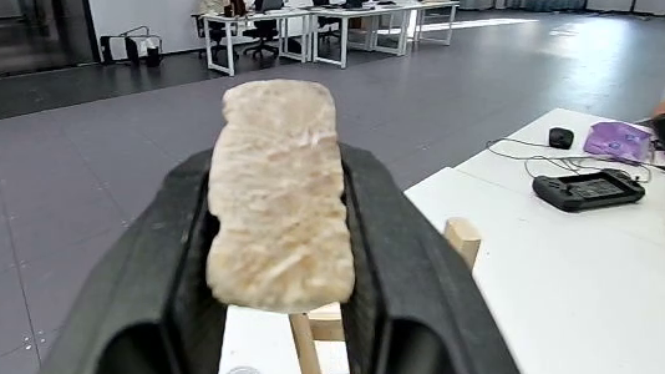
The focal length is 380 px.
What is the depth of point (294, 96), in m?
0.081
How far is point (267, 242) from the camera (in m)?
0.063
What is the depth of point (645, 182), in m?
0.852
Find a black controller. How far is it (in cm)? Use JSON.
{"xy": [610, 186], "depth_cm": 80.0}
